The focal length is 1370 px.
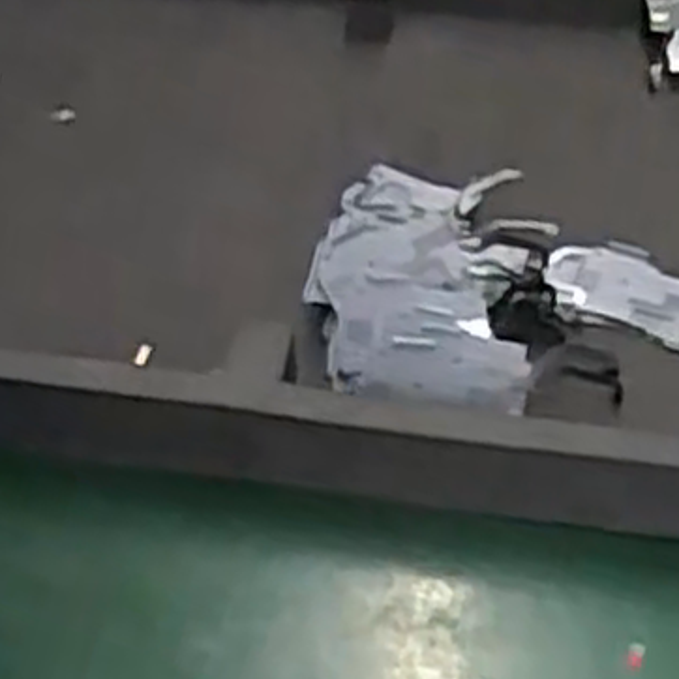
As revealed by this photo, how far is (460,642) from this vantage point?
0.430 m

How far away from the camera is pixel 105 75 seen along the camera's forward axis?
630mm

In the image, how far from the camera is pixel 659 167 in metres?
0.569

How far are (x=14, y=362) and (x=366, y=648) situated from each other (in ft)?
0.498

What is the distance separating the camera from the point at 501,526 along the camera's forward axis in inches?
18.30

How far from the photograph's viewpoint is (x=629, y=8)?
2.026ft

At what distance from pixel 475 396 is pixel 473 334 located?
2.4 cm

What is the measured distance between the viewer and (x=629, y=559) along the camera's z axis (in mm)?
456

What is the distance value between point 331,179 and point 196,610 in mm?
203

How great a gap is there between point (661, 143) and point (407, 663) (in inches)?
10.42

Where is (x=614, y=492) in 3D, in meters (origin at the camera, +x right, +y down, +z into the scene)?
(0.089, 0.049, 0.442)

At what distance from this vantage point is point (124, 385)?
459mm

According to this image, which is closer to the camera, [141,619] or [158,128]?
[141,619]

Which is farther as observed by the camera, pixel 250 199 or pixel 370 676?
pixel 250 199

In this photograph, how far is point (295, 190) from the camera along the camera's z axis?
1.841 ft

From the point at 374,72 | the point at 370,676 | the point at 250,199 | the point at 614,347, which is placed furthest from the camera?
the point at 374,72

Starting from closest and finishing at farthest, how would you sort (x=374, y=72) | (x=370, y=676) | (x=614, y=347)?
(x=370, y=676) < (x=614, y=347) < (x=374, y=72)

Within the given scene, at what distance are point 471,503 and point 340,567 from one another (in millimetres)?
49

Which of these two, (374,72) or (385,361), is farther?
(374,72)

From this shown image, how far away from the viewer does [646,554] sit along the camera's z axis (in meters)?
0.458

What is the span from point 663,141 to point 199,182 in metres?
0.194

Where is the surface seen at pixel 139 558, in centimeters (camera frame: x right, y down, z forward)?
(-6.7, 7.3, 45.9)

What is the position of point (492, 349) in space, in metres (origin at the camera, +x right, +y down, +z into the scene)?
(0.052, 0.004, 0.465)
